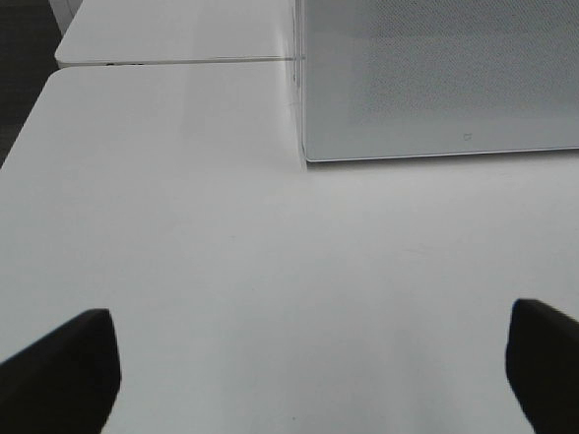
Give me the side offset to the microwave located at (401, 77), measured from the fingertips.
Answer: 86 mm right
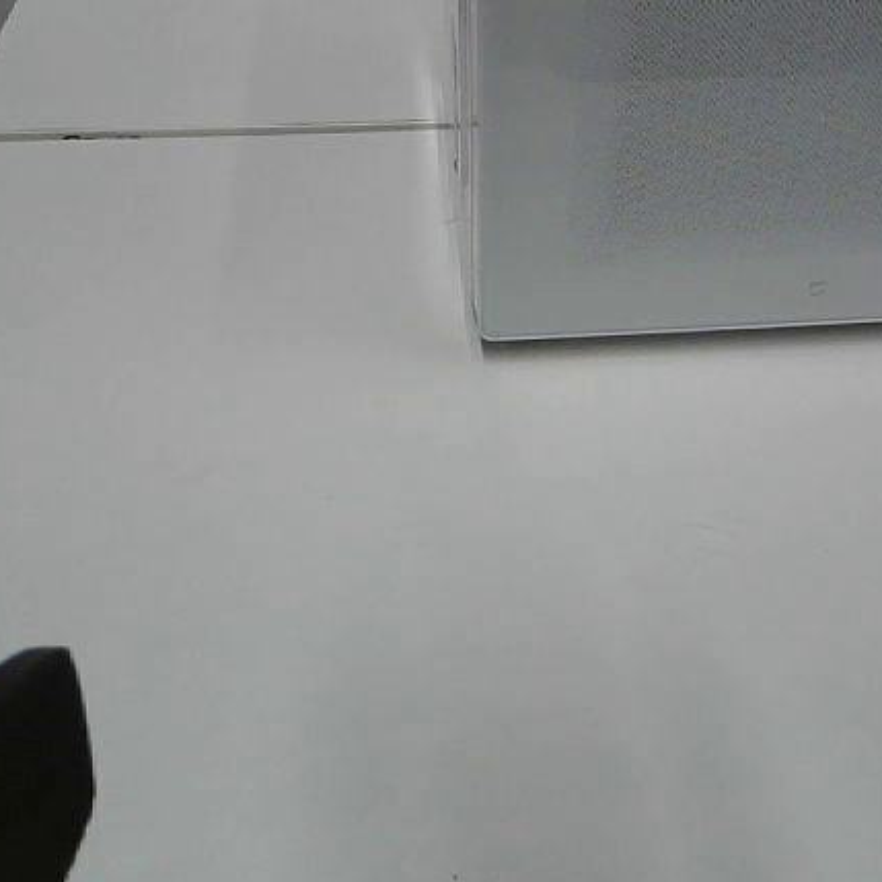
Give me the side offset to the microwave located at (679, 165), measured from the fingertips.
Answer: 87 mm right
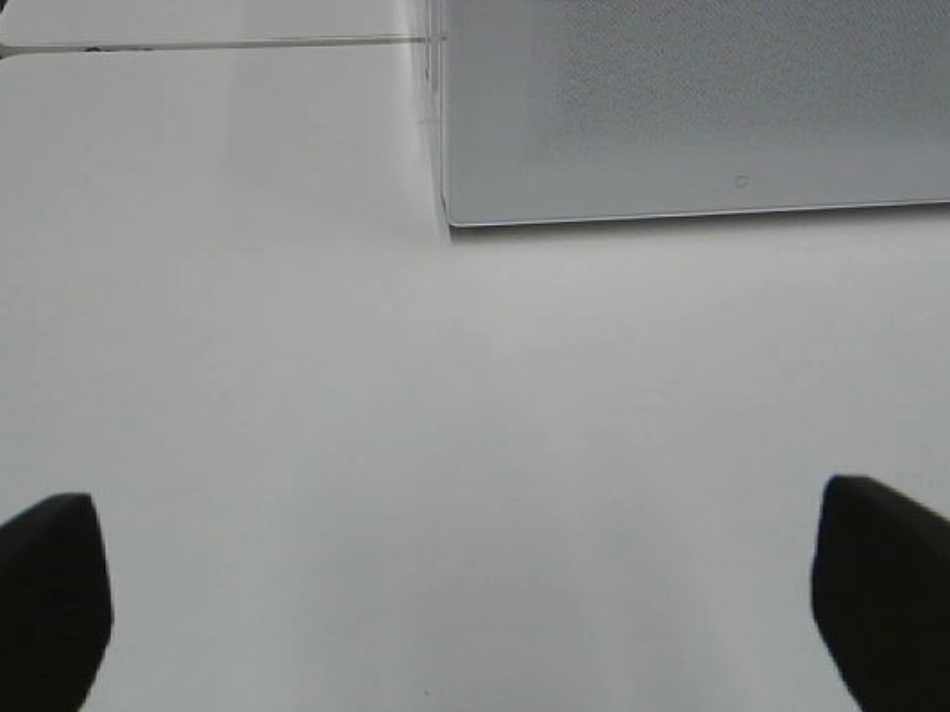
Give me the side offset to the microwave located at (627, 74), measured from the fingertips.
Answer: 89 mm right
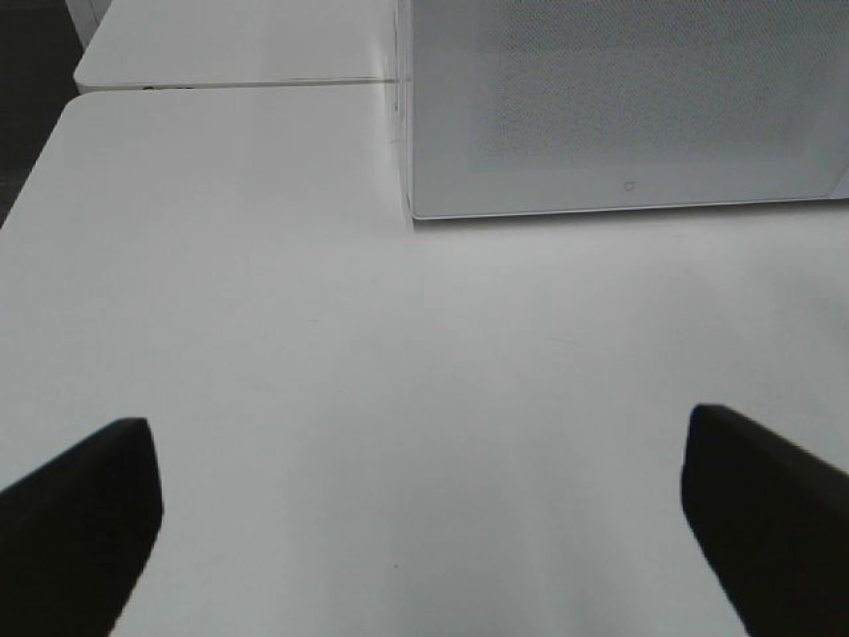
Give me the side offset to the microwave located at (540, 106), measured from the fingertips.
Answer: 87 mm right
